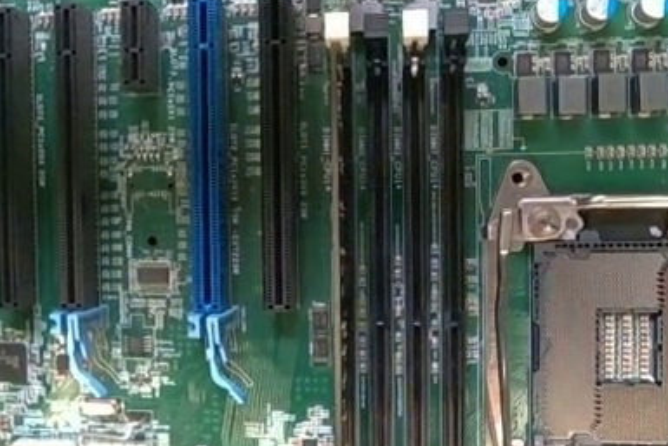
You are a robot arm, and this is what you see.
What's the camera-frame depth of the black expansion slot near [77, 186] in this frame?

8.0in.

